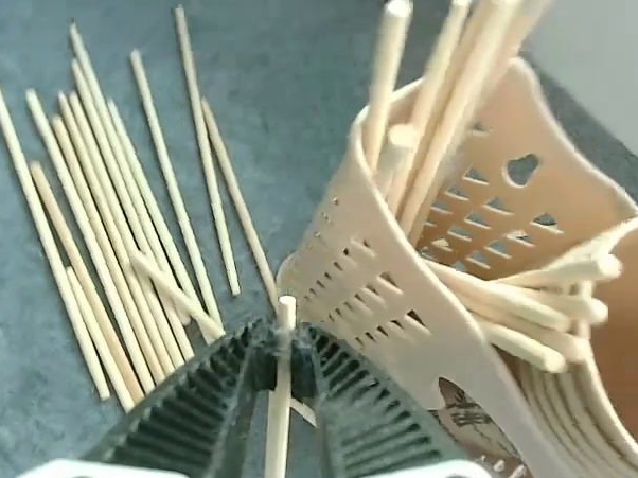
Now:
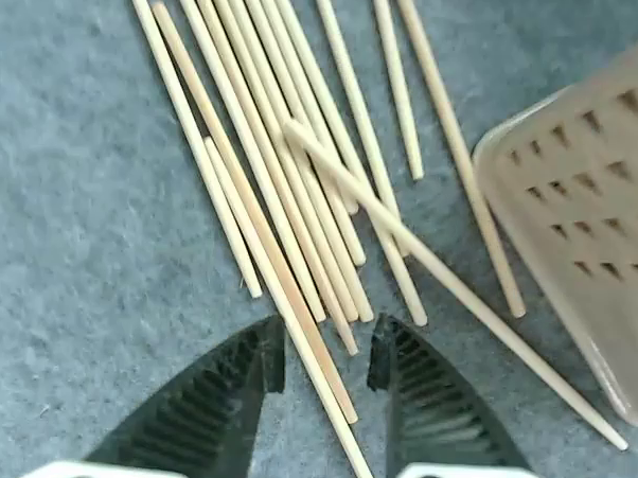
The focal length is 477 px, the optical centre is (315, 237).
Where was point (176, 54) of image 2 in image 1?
[47, 203]
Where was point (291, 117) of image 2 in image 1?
[138, 250]
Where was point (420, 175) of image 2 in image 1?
[237, 291]
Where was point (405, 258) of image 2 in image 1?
hidden
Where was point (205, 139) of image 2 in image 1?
[66, 268]
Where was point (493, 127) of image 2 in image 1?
[289, 255]
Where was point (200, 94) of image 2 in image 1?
[65, 234]
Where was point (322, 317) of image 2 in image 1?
hidden
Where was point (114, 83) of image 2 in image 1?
out of view
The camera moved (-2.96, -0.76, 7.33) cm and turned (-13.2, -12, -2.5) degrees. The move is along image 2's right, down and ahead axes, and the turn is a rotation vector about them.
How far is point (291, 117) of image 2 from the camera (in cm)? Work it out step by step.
Same point in image 1: (138, 250)
Lens distortion: small
Without the rotation = (138, 250) rotated by (13.2, 12, 2.5) degrees = (245, 135)
Disparity in x = 245 - 291 = -46 px
Pixels from centre = 245 - 315 = -70 px
Depth = (focal length * move right - pixels from centre * move ahead) / disparity = (477 * (-2.96) - (-70) * 7.33) / (-46) = (-1411.92 - (-513.1)) / (-46) = -898.82 / (-46) = 19.5 cm
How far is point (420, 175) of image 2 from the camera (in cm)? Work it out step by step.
Same point in image 1: (237, 291)
Lens distortion: small
Without the rotation = (237, 291) rotated by (13.2, 12, 2.5) degrees = (338, 179)
Disparity in x = 338 - 420 = -82 px
Pixels from centre = 338 - 315 = 23 px
Depth = (focal length * move right - pixels from centre * move ahead) / disparity = (477 * (-2.96) - 23 * 7.33) / (-82) = (-1411.92 - 168.59) / (-82) = -1580.51 / (-82) = 19.3 cm
